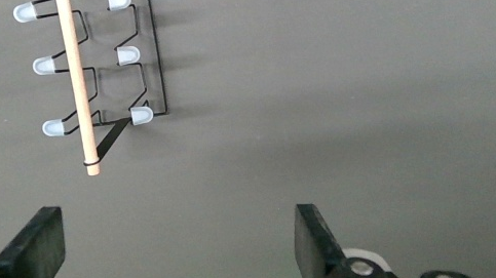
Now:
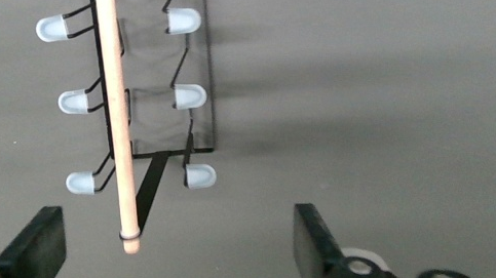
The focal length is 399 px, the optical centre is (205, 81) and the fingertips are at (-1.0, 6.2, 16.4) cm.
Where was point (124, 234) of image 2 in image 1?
[87, 162]
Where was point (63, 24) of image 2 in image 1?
[32, 8]
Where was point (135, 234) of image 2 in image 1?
[95, 161]
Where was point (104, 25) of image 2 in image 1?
[59, 4]
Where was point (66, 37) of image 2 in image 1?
[35, 18]
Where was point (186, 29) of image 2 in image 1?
[121, 6]
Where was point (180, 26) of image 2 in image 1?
[116, 4]
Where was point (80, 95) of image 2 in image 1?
[48, 60]
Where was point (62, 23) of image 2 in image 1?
[31, 7]
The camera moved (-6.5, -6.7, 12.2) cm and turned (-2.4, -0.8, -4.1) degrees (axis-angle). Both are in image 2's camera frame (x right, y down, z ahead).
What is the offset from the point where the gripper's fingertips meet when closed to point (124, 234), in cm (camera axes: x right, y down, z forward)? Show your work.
In image 1: (87, 162)
Lens distortion: small
Without the rotation = (87, 162) rotated by (2.4, 0.8, 4.1) degrees = (89, 136)
Disparity in y = 136 − 234 = -98 px
Pixels from centre = 136 − 81 = 55 px
Depth = (focal length × move down − pixels from centre × move ahead) / disparity = (399 × (-6.7) − 55 × 12.2) / (-98) = (-2673.3 − 671) / (-98) = -3344.3 / (-98) = 34.1 cm
Right of the camera = (x − centre x) × depth / focal length = (124 − 205) × 34.1 / 399 = -6.9 cm
Down from the camera = (y − centre y) × depth / focal length = (234 − 81) × 34.1 / 399 = 13.1 cm
From the fingertips = (right, down, depth) − fingertips = (-6.9, 13.1, 34.1) − (-1.0, 6.2, 16.4) = (-5.9, 6.9, 17.7) cm
Between the fingers? no
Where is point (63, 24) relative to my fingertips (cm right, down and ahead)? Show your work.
In image 1: (32, 8)
Lens distortion: small
Without the rotation = (32, 8) rotated by (2.4, 0.8, 4.1) degrees = (43, -21)
Disparity in y = -21 − 24 = -45 px
Pixels from centre = -21 − 81 = -102 px
Depth = (focal length × move down − pixels from centre × move ahead) / disparity = (399 × (-6.7) − (-102) × 12.2) / (-45) = (-2673.3 − (-1244.4)) / (-45) = -1428.9 / (-45) = 31.8 cm
Right of the camera = (x − centre x) × depth / focal length = (63 − 205) × 31.8 / 399 = -11.3 cm
Down from the camera = (y − centre y) × depth / focal length = (24 − 81) × 31.8 / 399 = -4.5 cm
From the fingertips = (right, down, depth) − fingertips = (-11.3, -4.5, 31.8) − (-1.0, 6.2, 16.4) = (-10.3, -10.7, 15.4) cm
Between the fingers? no
